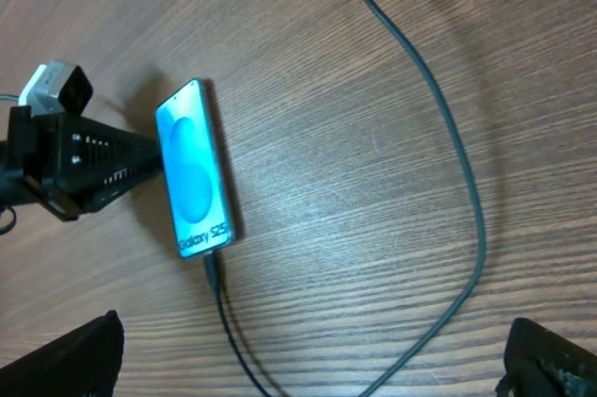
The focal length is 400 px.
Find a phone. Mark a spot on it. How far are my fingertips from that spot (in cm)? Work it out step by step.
Where the fingertips would meet: at (312, 337), depth ≈ 9.5 cm
Phone: at (187, 141), depth ≈ 33.9 cm
Forward = object depth - fingertip depth = 33.9 - 9.5 = 24.4 cm
Right of the fingertips ≈ -10.7 cm
Down from the fingertips ≈ -7.7 cm
Total distance = √(forward² + right² + down²) = √(24.4² + (-10.7)² + (-7.7)²) = 27.7 cm
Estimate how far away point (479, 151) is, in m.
0.215
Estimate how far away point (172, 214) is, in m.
0.348
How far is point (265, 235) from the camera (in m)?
0.299
